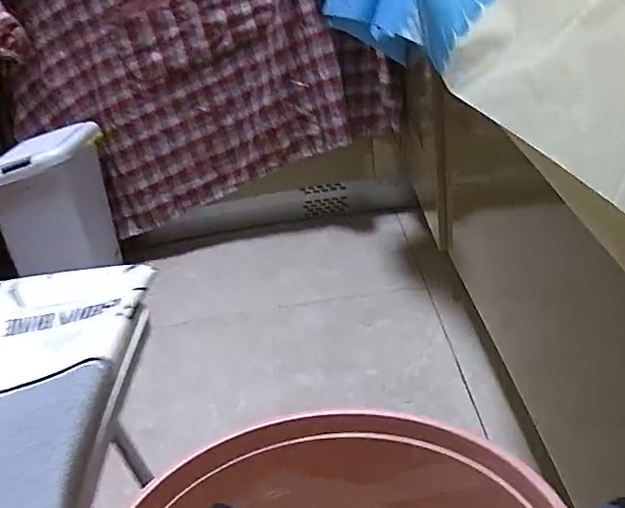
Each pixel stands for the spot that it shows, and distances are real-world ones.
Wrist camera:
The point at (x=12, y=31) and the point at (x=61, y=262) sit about 48.0 centimeters from each other.
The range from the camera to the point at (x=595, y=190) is 19.8 centimeters.
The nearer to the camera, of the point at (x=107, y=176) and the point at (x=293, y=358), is the point at (x=293, y=358).
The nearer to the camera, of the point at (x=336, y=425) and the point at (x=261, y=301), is the point at (x=336, y=425).
